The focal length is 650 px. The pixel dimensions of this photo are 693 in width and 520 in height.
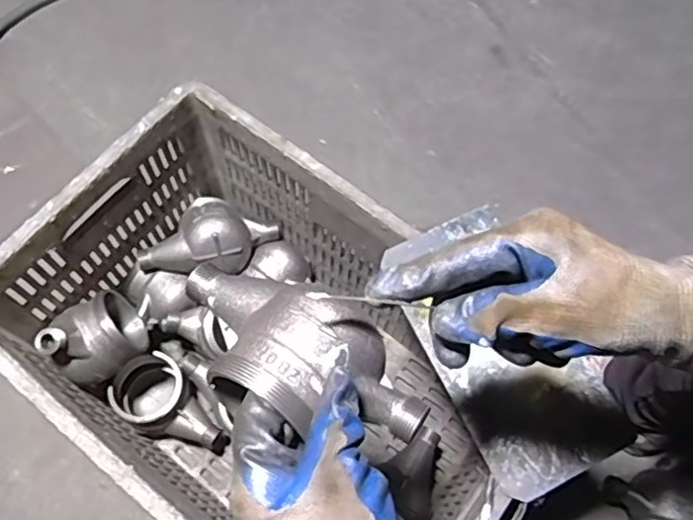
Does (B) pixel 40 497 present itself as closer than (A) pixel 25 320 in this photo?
No

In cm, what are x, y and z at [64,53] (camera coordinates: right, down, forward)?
(-42.5, -31.1, 97.5)

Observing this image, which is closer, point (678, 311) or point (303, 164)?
point (678, 311)

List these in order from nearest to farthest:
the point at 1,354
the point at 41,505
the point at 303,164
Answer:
the point at 1,354 < the point at 303,164 < the point at 41,505

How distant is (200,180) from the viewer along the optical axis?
0.765 metres

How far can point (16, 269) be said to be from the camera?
591 millimetres

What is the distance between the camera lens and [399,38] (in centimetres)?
101.9

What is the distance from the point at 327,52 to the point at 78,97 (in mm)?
379

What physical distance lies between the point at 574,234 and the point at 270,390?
167mm

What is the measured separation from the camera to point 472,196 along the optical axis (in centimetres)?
91.4

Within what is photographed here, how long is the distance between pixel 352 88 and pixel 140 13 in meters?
0.356

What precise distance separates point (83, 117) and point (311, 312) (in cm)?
73.1

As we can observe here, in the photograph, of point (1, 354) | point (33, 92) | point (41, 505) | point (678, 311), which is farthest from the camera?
point (33, 92)

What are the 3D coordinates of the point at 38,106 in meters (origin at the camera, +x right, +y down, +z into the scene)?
(-0.447, -0.223, 0.936)

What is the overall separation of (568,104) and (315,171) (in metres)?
0.531

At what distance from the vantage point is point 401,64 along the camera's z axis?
3.277 feet

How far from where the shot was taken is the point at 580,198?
0.918 m

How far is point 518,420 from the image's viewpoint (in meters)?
0.526

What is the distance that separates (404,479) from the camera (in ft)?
2.200

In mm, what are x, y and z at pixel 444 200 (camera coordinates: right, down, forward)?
(138, -84, 910)

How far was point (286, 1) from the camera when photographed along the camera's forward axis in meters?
1.037

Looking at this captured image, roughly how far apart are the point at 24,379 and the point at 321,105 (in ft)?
1.950
